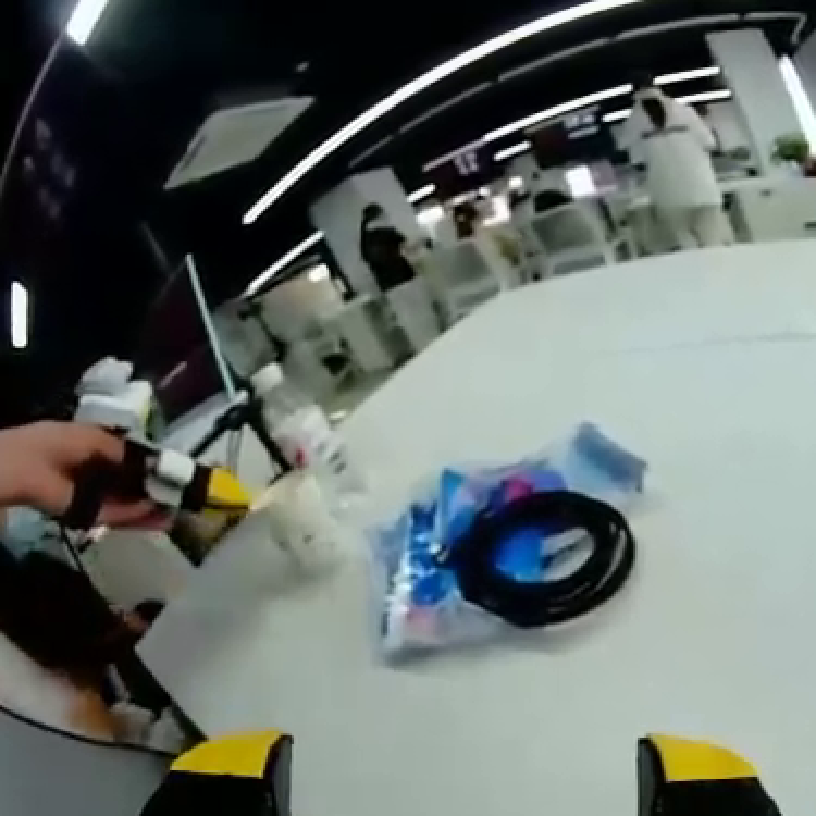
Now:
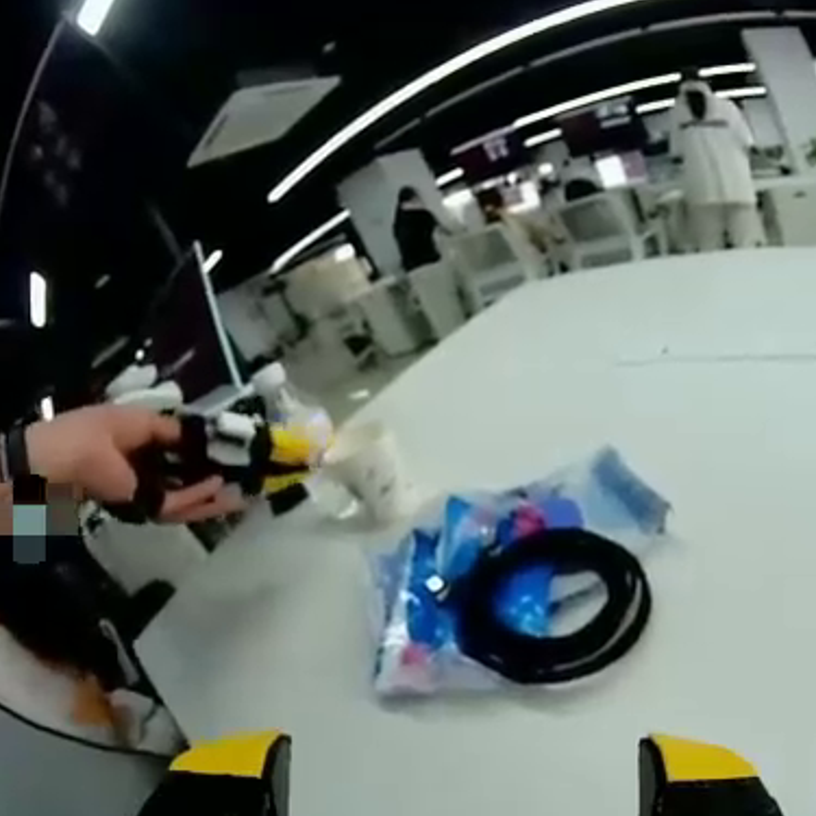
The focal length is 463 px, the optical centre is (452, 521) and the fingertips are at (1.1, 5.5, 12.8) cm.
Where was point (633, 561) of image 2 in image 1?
[616, 514]
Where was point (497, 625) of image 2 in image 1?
[495, 577]
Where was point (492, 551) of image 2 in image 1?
[486, 514]
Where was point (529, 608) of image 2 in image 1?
[524, 563]
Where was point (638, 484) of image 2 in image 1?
[616, 449]
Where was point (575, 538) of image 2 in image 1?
[561, 500]
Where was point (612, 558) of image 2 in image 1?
[596, 513]
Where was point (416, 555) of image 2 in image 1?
[414, 529]
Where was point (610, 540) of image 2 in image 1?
[593, 499]
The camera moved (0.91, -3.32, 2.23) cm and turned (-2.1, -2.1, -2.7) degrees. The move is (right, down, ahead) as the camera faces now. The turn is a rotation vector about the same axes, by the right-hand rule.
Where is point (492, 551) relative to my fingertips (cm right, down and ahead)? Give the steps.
Same point in image 1: (486, 514)
Lens distortion: small
With the camera's turn undone = (486, 514) rotated by (2.1, 2.1, 2.7) degrees = (504, 499)
Parallax in y = 499 - 551 = -52 px
Pixels from centre = 499 - 521 = -22 px
Depth = (focal length * move down - pixels from centre * move ahead) / parallax = (463 * (-3.32) - (-22) * 2.23) / (-52) = (-1537.16 - (-49.06)) / (-52) = -1488.1 / (-52) = 28.6 cm
Right of the camera = (x - centre x) * depth / focal length = (492 - 452) * 28.6 / 463 = 2.5 cm
Down from the camera = (y - centre y) * depth / focal length = (551 - 521) * 28.6 / 463 = 1.9 cm
Offset = (right, down, depth) - fingertips = (2.5, 1.9, 28.6) - (1.1, 5.5, 12.8) = (1.4, -3.6, 15.8) cm
Between the fingers? no
